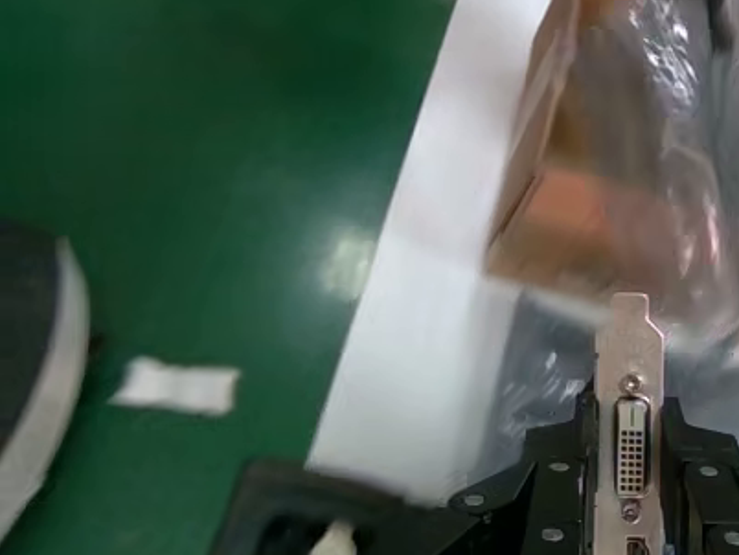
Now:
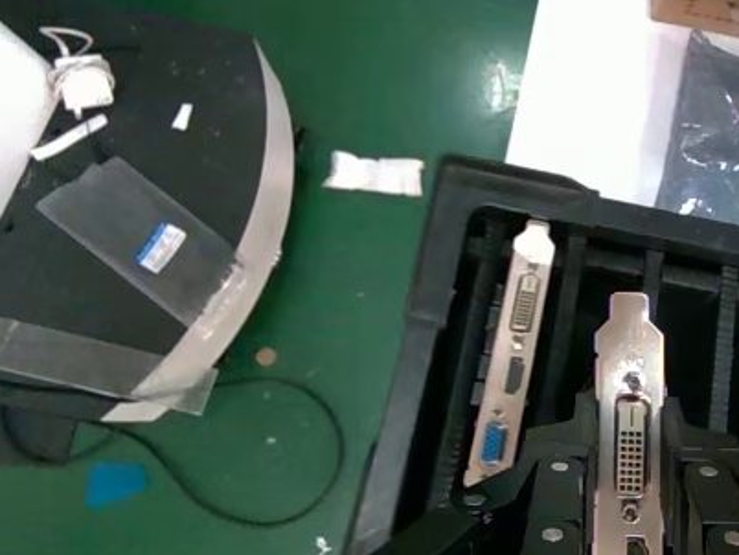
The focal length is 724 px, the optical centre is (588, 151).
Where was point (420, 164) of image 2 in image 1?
[234, 374]
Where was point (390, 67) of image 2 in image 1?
[214, 268]
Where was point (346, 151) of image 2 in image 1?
[150, 357]
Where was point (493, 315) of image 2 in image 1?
out of view
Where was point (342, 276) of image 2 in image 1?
[114, 514]
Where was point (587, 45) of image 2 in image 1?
[419, 299]
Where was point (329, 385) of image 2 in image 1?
out of view
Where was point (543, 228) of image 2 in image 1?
[347, 531]
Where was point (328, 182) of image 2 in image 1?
[117, 398]
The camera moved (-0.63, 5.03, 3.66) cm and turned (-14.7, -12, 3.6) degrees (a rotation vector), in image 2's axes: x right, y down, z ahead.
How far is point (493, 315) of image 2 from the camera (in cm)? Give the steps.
In image 1: out of view, so can't triangulate
Estimated depth ≈ 32.9 cm
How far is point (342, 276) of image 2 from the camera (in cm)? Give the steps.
In image 1: (114, 514)
Lens distortion: too large to triangulate
Estimated depth ≈ 111.4 cm
